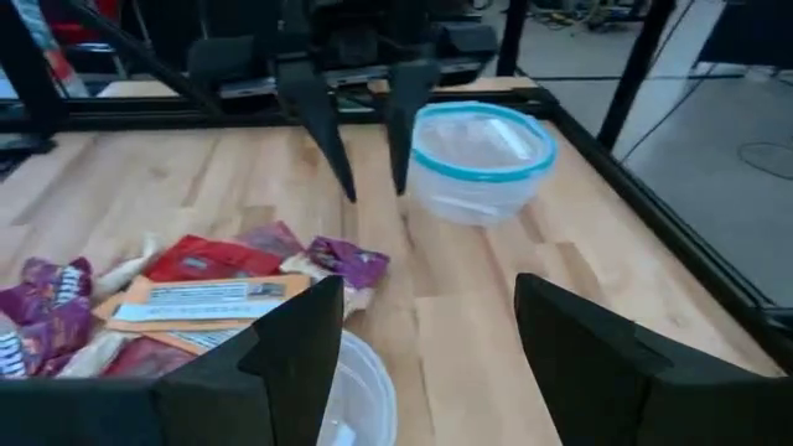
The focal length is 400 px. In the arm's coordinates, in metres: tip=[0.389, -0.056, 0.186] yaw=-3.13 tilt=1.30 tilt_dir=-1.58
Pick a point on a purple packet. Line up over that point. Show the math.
Purple packet: pixel (353, 262)
Spot straight below the gripper: below the picture
Gap right in the picture ≈ -0.037 m
Gap up in the picture ≈ 0.182 m
Picture right, in the arm's axes = (cos(yaw), sin(yaw)) = (cos(-3.13), sin(-3.13)) = (-1.000, -0.012)
Picture up, in the arm's axes = (-sin(yaw), cos(yaw)) = (0.012, -1.000)
Move = gap right × picture right + gap up × picture up = -0.037 × (-1.000, -0.012) + 0.182 × (0.012, -1.000) = (0.039, -0.182) m
New position = tip + move = (0.389, -0.056) + (0.039, -0.182) = (0.428, -0.238) m
Distance to move = √(0.039² + (-0.182)²) = 0.186 m
Lined up to begin with (within 0.02 m)? 0.186 ≥ 0.02, so no
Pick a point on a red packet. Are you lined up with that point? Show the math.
Red packet: pixel (200, 259)
Spot straight below the gripper: below the picture
Gap right in the picture ≈ -0.177 m
Gap up in the picture ≈ 0.196 m
Picture right, in the arm's axes = (cos(yaw), sin(yaw)) = (cos(-3.13), sin(-3.13)) = (-1.000, -0.012)
Picture up, in the arm's axes = (-sin(yaw), cos(yaw)) = (0.012, -1.000)
Move = gap right × picture right + gap up × picture up = -0.177 × (-1.000, -0.012) + 0.196 × (0.012, -1.000) = (0.179, -0.194) m
New position = tip + move = (0.389, -0.056) + (0.179, -0.194) = (0.568, -0.250) m
Distance to move = √(0.179² + (-0.194)²) = 0.264 m
Lined up (within 0.02 m)? 0.264 ≥ 0.02, so no
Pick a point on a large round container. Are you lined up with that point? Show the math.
Large round container: pixel (483, 154)
Spot straight below the gripper: below the picture
Gap right in the picture ≈ 0.087 m
Gap up in the picture ≈ 0.299 m
Picture right, in the arm's axes = (cos(yaw), sin(yaw)) = (cos(-3.13), sin(-3.13)) = (-1.000, -0.012)
Picture up, in the arm's axes = (-sin(yaw), cos(yaw)) = (0.012, -1.000)
Move = gap right × picture right + gap up × picture up = 0.087 × (-1.000, -0.012) + 0.299 × (0.012, -1.000) = (-0.083, -0.300) m
New position = tip + move = (0.389, -0.056) + (-0.083, -0.300) = (0.306, -0.356) m
Distance to move = √((-0.083)² + (-0.300)²) = 0.311 m
Lined up (within 0.02 m)? 0.311 ≥ 0.02, so no
